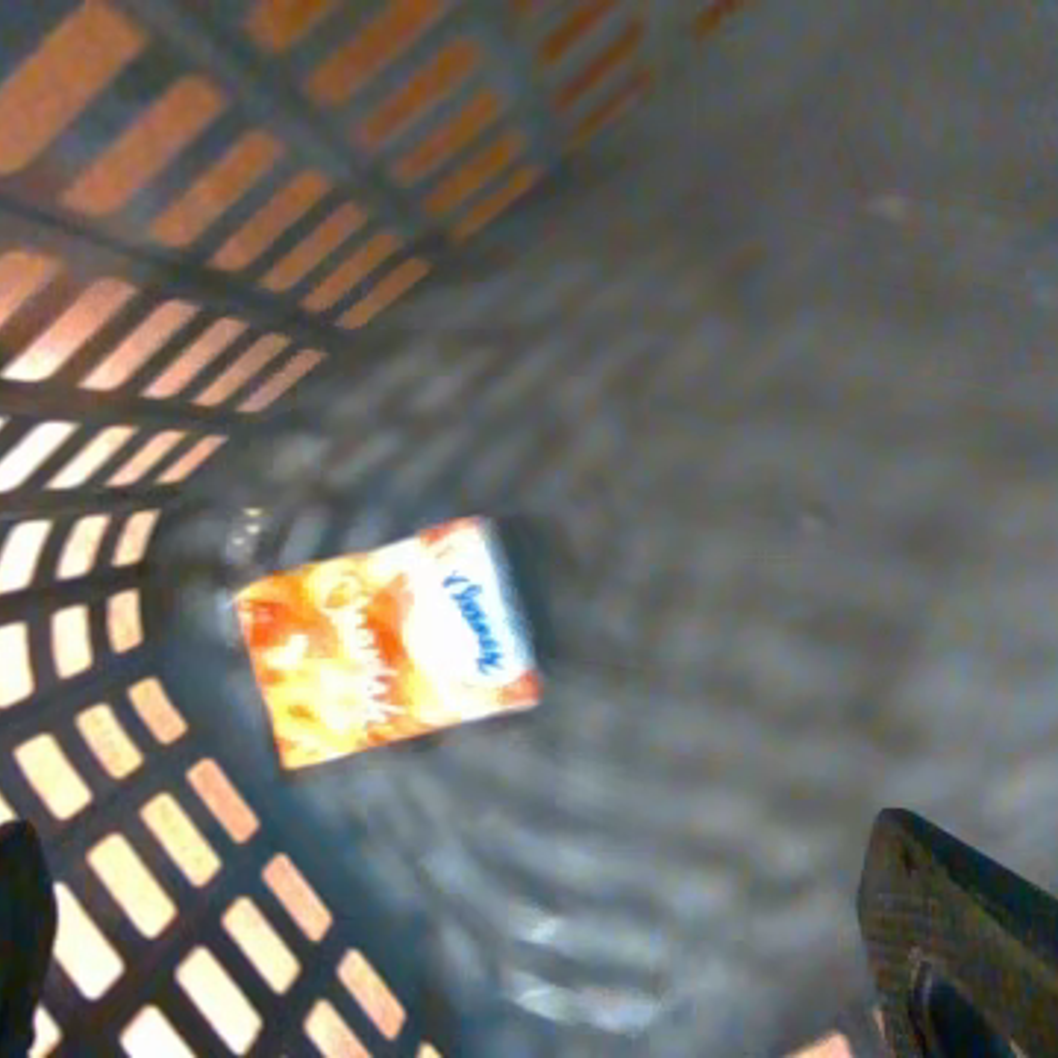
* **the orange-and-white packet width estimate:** 5.3cm.
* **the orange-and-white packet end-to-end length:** 7.7cm.
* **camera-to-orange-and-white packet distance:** 26.4cm.
